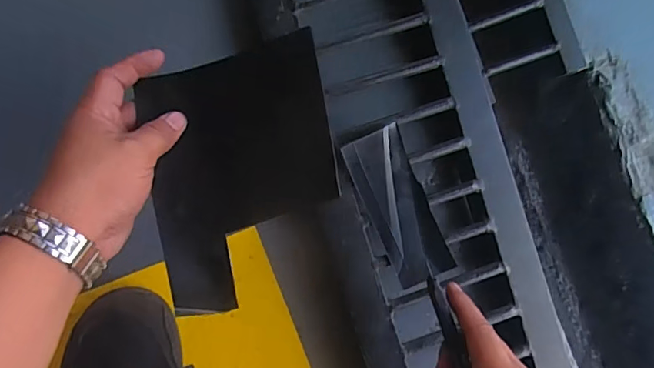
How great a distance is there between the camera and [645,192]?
524 mm

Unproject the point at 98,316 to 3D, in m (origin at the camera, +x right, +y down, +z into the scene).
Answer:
(-0.197, 0.115, 0.415)

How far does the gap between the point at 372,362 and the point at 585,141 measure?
0.354 metres

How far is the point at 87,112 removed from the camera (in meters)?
0.318

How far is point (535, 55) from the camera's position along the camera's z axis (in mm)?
505

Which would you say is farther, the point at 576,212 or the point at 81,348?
the point at 576,212

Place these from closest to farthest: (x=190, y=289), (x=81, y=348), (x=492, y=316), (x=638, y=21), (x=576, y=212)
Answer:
(x=190, y=289)
(x=81, y=348)
(x=492, y=316)
(x=638, y=21)
(x=576, y=212)

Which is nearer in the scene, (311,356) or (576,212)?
(311,356)

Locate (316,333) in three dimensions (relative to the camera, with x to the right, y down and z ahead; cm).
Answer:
(-1.0, 14.8, 47.2)

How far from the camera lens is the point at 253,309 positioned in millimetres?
475

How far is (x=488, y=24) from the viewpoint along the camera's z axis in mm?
509

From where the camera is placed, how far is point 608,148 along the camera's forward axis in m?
0.534

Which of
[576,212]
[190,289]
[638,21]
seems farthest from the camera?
[576,212]

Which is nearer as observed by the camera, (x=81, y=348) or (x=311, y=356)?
(x=81, y=348)

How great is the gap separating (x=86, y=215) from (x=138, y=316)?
0.533 ft

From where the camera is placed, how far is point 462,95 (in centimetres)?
46.5

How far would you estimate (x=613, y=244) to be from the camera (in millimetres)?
578

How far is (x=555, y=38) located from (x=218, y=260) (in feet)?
1.359

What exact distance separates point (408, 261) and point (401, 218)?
41 mm

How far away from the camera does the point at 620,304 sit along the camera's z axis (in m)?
0.602

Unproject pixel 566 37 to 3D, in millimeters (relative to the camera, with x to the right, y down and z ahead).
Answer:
(253, -154, 505)

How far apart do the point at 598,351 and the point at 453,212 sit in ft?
0.999

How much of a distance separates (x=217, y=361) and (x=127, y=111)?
25.9 centimetres
